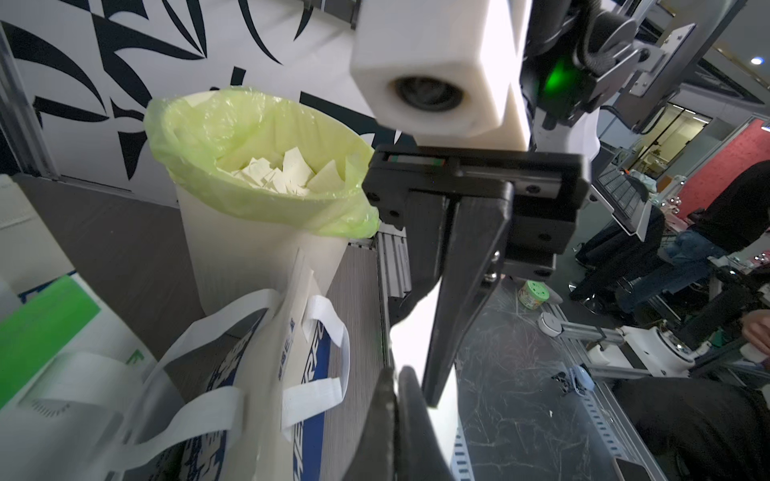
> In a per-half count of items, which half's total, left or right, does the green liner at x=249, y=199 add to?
Left
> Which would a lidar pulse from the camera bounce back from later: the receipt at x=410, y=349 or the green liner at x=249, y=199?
The green liner
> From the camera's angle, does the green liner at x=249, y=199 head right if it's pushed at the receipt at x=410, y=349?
Yes
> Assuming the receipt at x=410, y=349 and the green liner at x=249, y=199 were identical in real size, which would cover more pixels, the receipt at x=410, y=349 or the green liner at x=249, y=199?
The receipt
